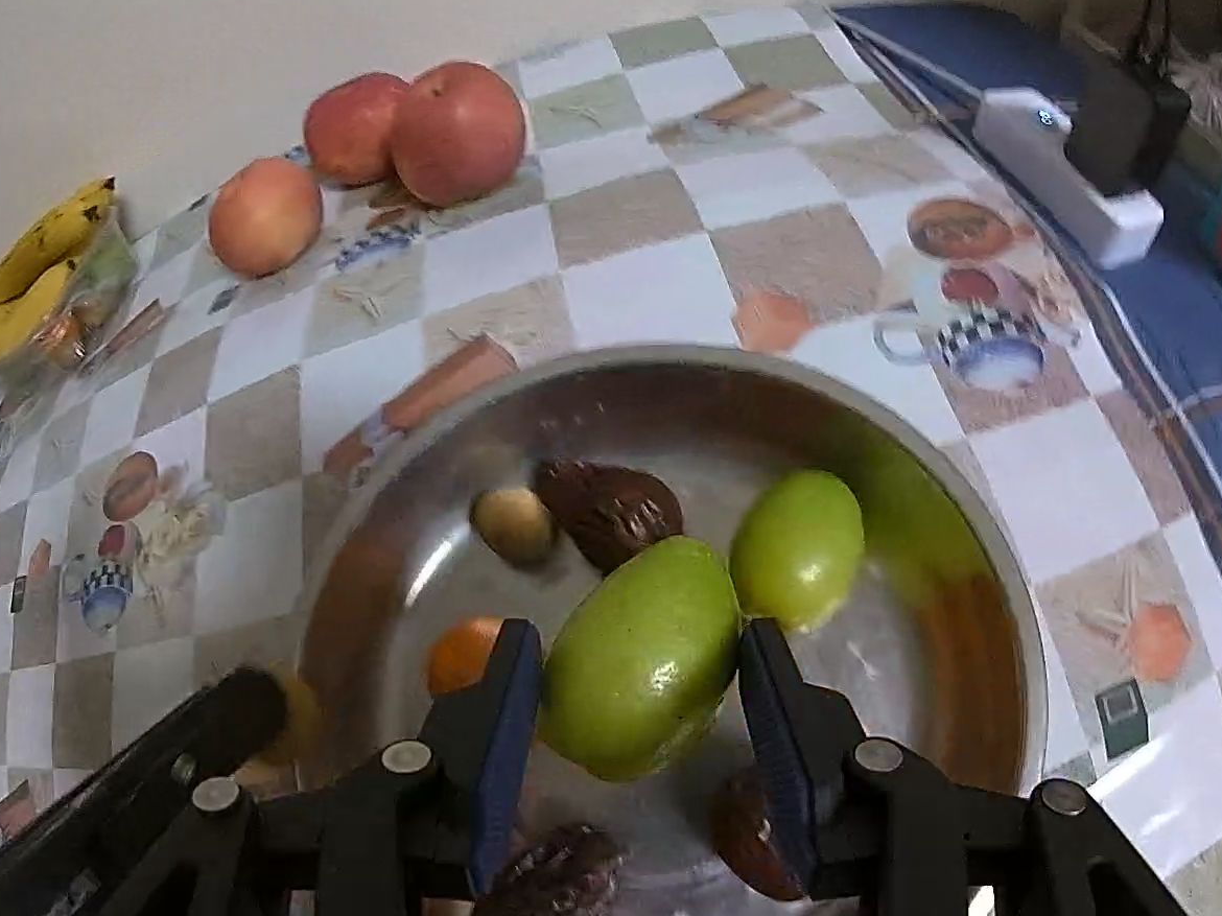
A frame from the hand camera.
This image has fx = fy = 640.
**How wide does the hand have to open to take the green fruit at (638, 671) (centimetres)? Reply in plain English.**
My estimate is 3.3 cm.

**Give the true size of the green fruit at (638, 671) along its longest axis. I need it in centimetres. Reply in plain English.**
It comes to about 5.0 cm.

